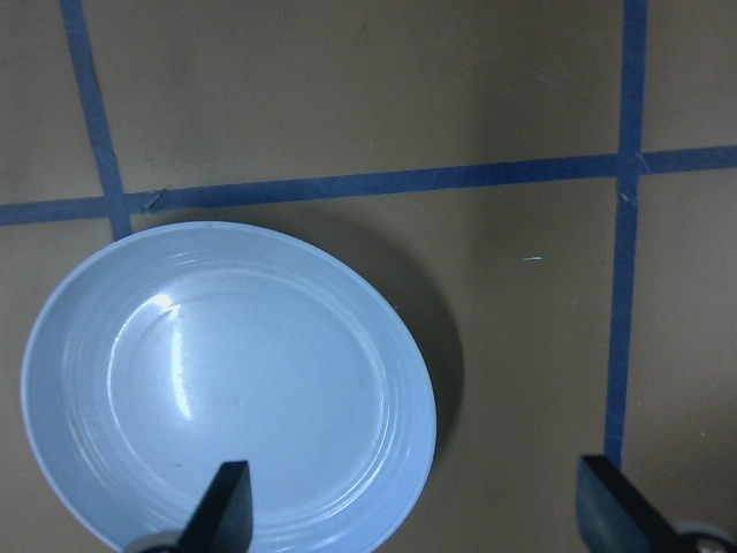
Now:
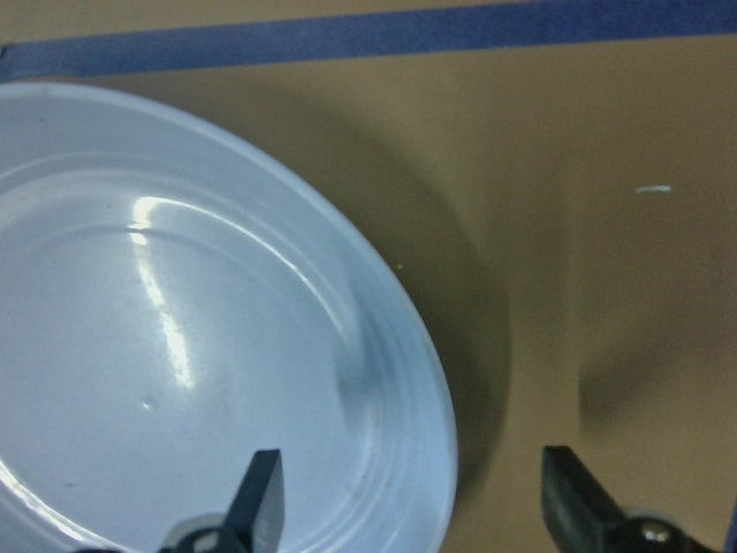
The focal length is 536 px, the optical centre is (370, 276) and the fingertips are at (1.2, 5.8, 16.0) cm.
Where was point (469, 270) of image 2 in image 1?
[436, 307]
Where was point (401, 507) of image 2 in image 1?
[402, 458]
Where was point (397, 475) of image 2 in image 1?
[399, 436]
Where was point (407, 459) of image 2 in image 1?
[405, 424]
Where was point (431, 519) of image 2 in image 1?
[420, 464]
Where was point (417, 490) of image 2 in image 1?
[411, 445]
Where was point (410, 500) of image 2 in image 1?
[407, 452]
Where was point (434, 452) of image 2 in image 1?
[422, 417]
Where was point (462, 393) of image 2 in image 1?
[437, 379]
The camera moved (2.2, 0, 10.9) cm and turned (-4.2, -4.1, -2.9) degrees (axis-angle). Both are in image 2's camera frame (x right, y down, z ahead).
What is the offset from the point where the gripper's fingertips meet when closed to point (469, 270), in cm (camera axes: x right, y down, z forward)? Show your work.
Same point in image 1: (436, 307)
Lens distortion: small
With the camera's turn undone = (436, 307) rotated by (4.2, 4.1, 2.9) degrees = (475, 272)
Disparity in x = 475 - 469 = 6 px, too small to triangulate
Estimated depth ≈ 15.1 cm
Right of the camera = (x - centre x) * depth / focal length = (469 - 370) * 15.1 / 536 = 2.8 cm
Down from the camera = (y - centre y) * depth / focal length = (270 - 276) * 15.1 / 536 = -0.2 cm
From the fingertips = (right, down, depth) - fingertips = (2.8, -0.2, 15.1) - (1.2, 5.8, 16.0) = (1.6, -6.0, -0.9) cm
If I closed now, would that point be between the fingertips? no
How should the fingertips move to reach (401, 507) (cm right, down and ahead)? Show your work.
Same point in image 1: (402, 458)
Lens distortion: small
With the camera's turn undone = (402, 458) rotated by (4.2, 4.1, 2.9) degrees = (431, 418)
Disparity in y = 418 - 507 = -89 px
Pixels from centre = 418 - 276 = 142 px
Depth = (focal length * move down - pixels from centre * move ahead) / disparity = (536 * 0 - 142 * 10.9) / (-89) = (0 - 1547.8) / (-89) = -1547.8 / (-89) = 17.4 cm
Right of the camera = (x - centre x) * depth / focal length = (401 - 370) * 17.4 / 536 = 1.0 cm
Down from the camera = (y - centre y) * depth / focal length = (507 - 276) * 17.4 / 536 = 7.5 cm
From the fingertips = (right, down, depth) - fingertips = (1.0, 7.5, 17.4) - (1.2, 5.8, 16.0) = (-0.2, 1.7, 1.4) cm
If I closed now, would that point be between the fingertips? no
